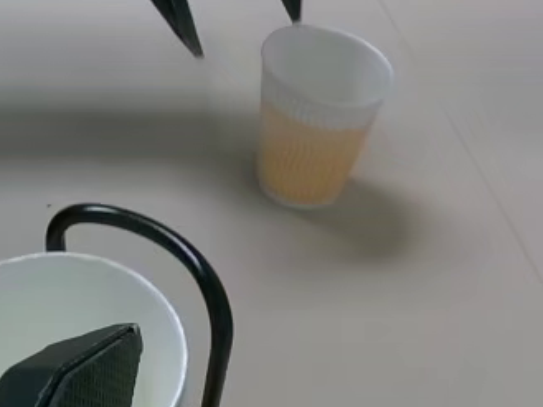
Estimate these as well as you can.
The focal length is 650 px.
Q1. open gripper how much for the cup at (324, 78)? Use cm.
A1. Around 6.0cm across.

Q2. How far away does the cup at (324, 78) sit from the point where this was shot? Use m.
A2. I'd estimate 0.371m.

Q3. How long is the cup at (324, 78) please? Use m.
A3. Around 0.098m long.

